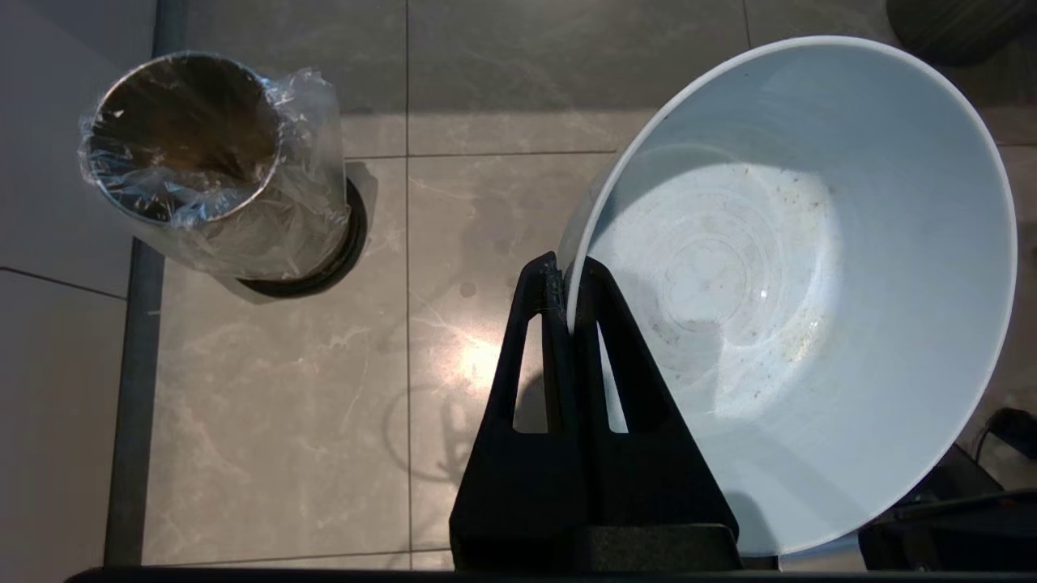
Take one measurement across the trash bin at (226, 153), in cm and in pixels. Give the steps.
Actual span: about 22.5 cm
Edge pixels: (208, 272), (241, 65)
Span in pixels = sqrt((241 - 208)^2 + (272 - 65)^2) = 210 px
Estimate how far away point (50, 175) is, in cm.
56.8
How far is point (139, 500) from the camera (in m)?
0.73
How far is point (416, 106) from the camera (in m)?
0.85
